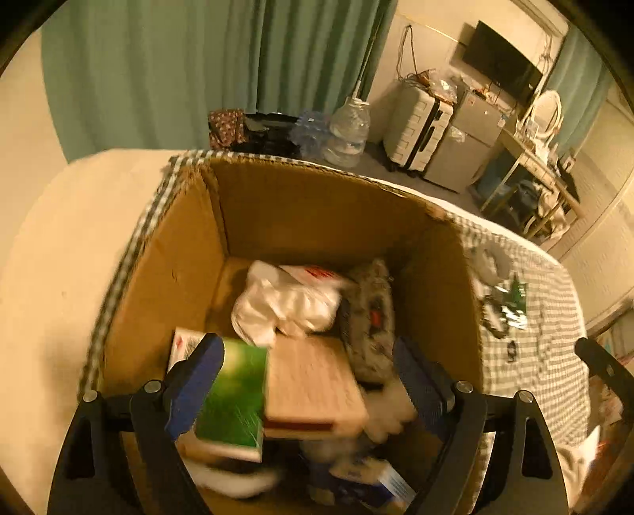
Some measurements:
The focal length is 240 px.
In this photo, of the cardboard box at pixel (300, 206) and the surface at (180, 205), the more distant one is the cardboard box at pixel (300, 206).
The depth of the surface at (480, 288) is 34.0 centimetres.
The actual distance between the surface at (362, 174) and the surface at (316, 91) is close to 81.3 centimetres.
